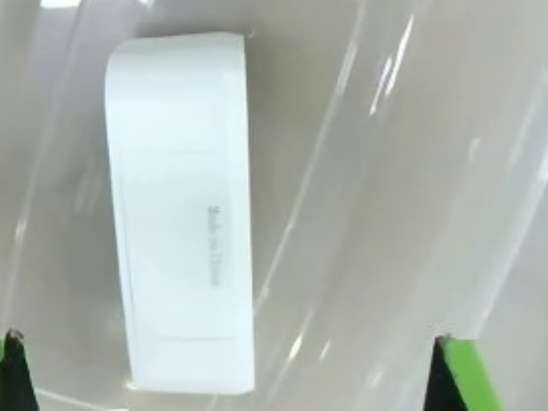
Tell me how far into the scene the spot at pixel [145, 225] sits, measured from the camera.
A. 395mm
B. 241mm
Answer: B
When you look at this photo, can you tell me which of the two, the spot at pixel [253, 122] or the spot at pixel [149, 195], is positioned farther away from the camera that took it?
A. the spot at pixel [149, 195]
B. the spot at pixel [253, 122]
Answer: B
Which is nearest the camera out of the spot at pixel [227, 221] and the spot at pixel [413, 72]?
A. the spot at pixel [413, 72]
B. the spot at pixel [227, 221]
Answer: B
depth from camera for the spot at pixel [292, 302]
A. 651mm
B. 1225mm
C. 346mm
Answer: C
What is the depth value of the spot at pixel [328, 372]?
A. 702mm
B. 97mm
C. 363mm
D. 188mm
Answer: C
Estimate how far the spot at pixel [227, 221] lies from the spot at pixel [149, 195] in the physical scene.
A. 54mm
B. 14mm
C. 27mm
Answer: C
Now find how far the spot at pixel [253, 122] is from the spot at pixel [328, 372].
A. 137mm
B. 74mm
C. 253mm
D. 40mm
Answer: A
